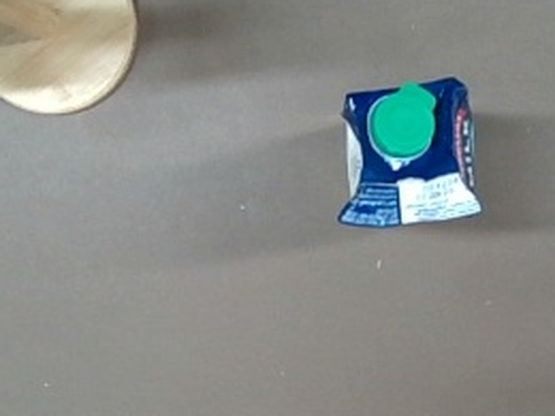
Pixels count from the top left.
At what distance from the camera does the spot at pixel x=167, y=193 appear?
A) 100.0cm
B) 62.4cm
B
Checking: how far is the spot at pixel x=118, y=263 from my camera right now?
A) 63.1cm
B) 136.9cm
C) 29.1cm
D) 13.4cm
A
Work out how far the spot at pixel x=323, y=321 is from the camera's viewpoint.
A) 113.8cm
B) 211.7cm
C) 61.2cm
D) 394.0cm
C
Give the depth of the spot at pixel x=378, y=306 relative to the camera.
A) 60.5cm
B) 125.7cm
A
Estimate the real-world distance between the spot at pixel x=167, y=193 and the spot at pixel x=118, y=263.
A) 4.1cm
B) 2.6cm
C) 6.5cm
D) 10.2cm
C
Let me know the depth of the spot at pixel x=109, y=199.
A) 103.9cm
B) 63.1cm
B
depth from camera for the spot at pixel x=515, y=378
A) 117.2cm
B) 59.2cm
B
